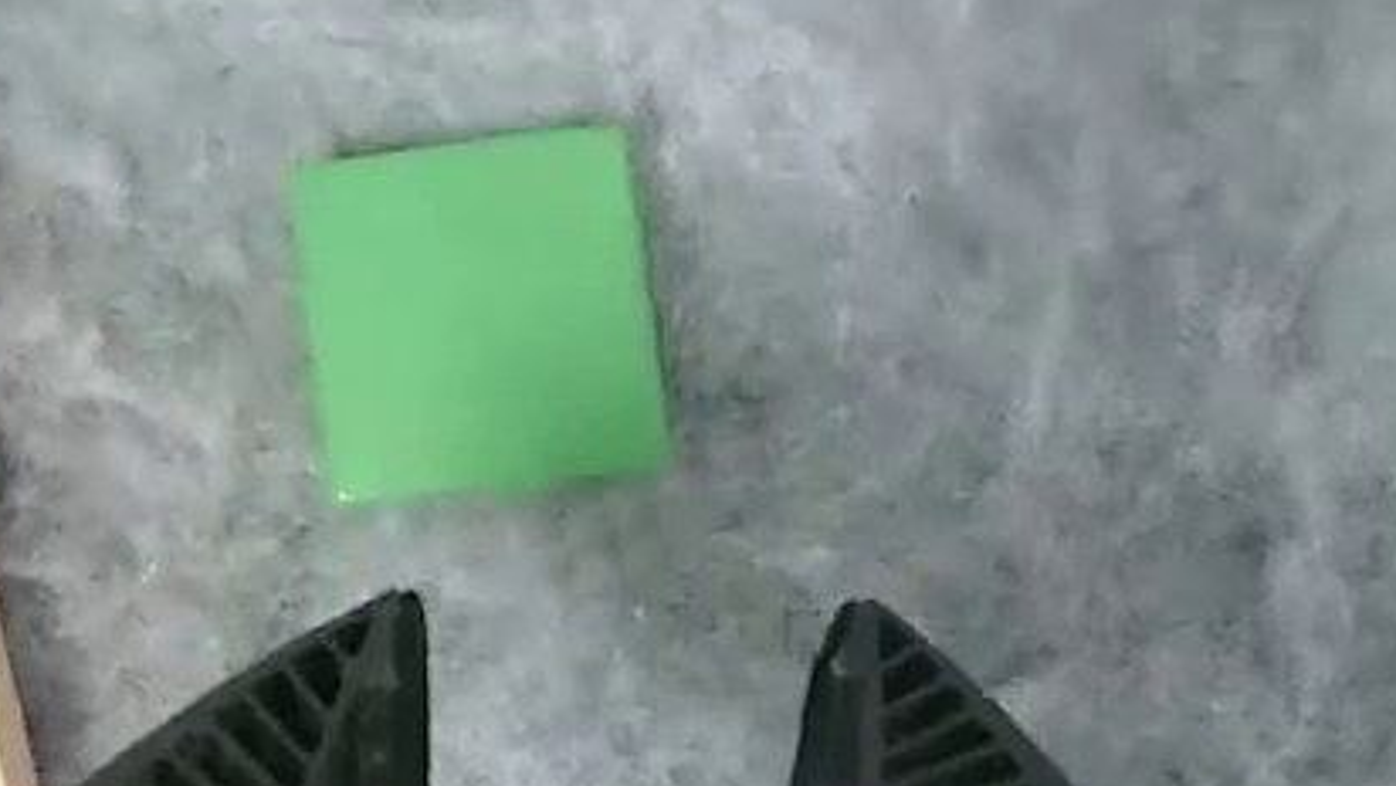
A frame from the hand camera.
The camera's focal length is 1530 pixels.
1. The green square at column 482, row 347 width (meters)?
0.035 m
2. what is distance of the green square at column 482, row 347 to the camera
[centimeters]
15.8 cm
